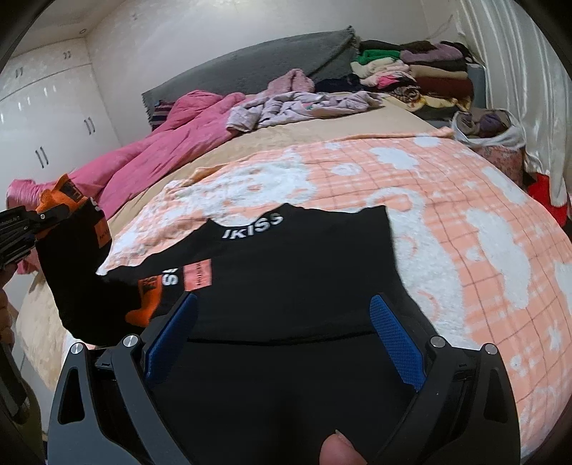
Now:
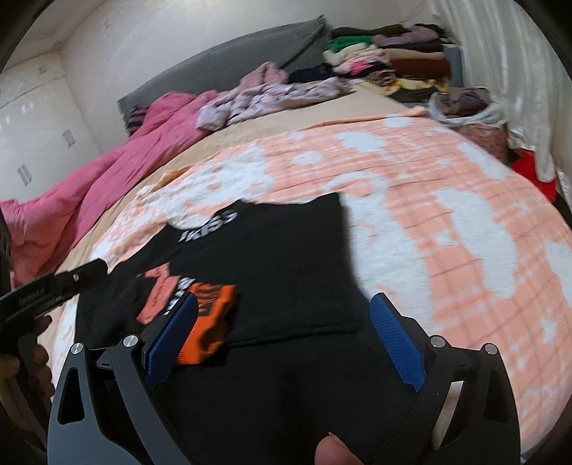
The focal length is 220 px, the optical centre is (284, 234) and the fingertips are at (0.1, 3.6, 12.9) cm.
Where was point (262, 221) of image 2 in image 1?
[311, 227]
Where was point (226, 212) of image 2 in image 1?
[273, 214]
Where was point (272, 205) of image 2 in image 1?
[322, 212]
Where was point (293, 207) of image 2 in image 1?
[343, 216]
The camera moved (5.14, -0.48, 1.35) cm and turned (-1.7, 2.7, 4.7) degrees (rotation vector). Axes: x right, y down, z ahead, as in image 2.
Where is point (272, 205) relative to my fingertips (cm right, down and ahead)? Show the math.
Match in image 1: (322, 212)
Lens distortion: small
Corrected for the turn = (322, 212) rotated by (1.7, -2.7, -4.7) degrees = (309, 203)
Parallax in x = 309 - 272 = 37 px
Pixels from centre = 309 - 284 = 25 px
Depth = (focal length * move right - pixels from centre * move ahead) / parallax = (220 * 5.14 - 25 * 1.35) / 37 = (1130.8 - 33.75) / 37 = 1097.05 / 37 = 29.6 cm
Right of the camera = (x - centre x) * depth / focal length = (272 - 284) * 29.6 / 220 = -1.6 cm
Down from the camera = (y - centre y) * depth / focal length = (205 - 234) * 29.6 / 220 = -3.9 cm
Offset = (right, down, depth) - fingertips = (-1.6, -3.9, 29.6) - (0.1, 3.6, 12.9) = (-1.7, -7.5, 16.7) cm
Between the fingers? no
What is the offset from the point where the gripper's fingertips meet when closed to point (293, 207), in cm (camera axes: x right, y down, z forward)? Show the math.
Match in image 1: (343, 216)
Lens distortion: small
Corrected for the turn = (343, 216) rotated by (1.7, -2.7, -4.7) degrees = (330, 205)
Parallax in x = 330 - 293 = 37 px
Pixels from centre = 330 - 284 = 46 px
Depth = (focal length * move right - pixels from centre * move ahead) / parallax = (220 * 5.14 - 46 * 1.35) / 37 = (1130.8 - 62.1) / 37 = 1068.7 / 37 = 28.9 cm
Right of the camera = (x - centre x) * depth / focal length = (293 - 284) * 28.9 / 220 = 1.2 cm
Down from the camera = (y - centre y) * depth / focal length = (207 - 234) * 28.9 / 220 = -3.5 cm
Offset = (right, down, depth) - fingertips = (1.2, -3.5, 28.9) - (0.1, 3.6, 12.9) = (1.1, -7.1, 16.0) cm
Between the fingers? no
